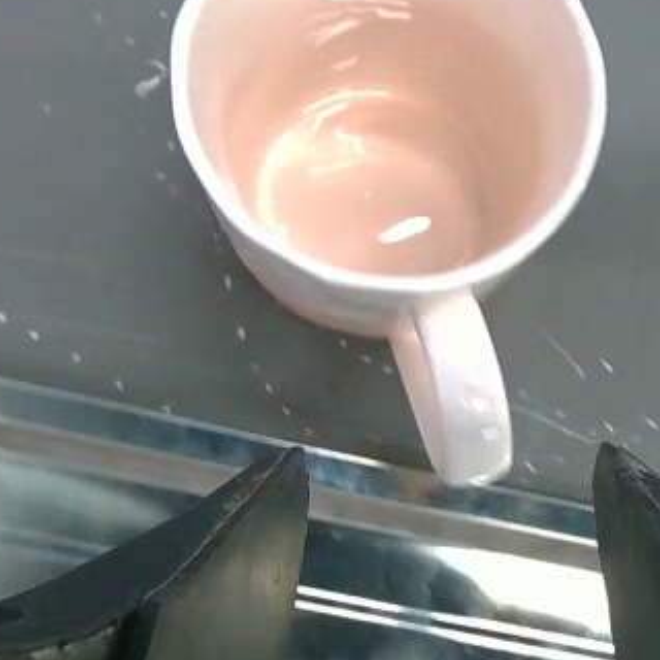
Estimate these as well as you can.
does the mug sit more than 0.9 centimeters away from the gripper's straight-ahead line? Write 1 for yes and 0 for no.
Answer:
1
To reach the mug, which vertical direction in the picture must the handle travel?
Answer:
Up.
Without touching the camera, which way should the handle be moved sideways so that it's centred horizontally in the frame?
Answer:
Left.
